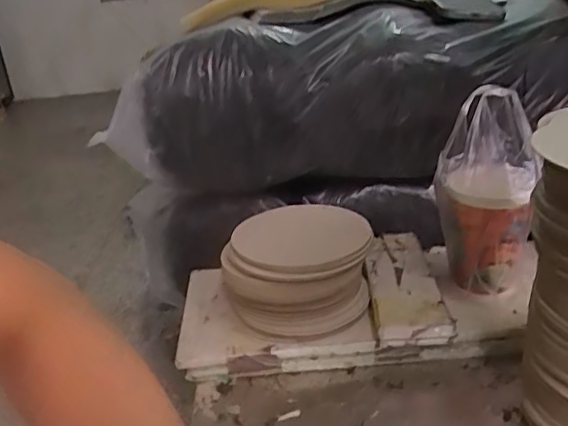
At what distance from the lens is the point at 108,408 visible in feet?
0.942

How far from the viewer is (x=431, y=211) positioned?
2.484 feet

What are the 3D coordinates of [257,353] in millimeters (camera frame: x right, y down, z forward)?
(-26, 137, 560)

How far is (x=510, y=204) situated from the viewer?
0.536m

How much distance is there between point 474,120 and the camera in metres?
0.538

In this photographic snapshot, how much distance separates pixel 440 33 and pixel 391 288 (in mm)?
267

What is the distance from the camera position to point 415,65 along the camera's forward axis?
60.1 centimetres

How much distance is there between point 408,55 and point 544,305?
0.947 ft

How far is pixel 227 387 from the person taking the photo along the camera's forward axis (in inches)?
21.66

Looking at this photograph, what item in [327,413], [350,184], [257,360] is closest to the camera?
[327,413]

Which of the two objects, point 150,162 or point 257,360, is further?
point 150,162

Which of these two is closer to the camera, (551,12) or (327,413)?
(327,413)

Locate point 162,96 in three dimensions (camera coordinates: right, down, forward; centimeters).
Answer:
(-13.7, -13.1, 64.8)

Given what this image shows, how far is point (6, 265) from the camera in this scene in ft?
0.996

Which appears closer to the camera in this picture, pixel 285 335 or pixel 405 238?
pixel 285 335

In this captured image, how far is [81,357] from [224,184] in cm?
40.0

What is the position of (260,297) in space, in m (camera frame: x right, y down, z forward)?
(-0.023, 0.082, 0.559)

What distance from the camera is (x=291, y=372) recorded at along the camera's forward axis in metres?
0.558

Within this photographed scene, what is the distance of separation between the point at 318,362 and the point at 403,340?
85mm

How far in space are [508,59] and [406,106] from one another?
108 millimetres

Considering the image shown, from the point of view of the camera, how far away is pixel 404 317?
544 millimetres

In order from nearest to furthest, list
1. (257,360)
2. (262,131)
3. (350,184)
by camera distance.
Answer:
(257,360), (262,131), (350,184)

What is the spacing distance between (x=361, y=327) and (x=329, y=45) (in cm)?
29.9
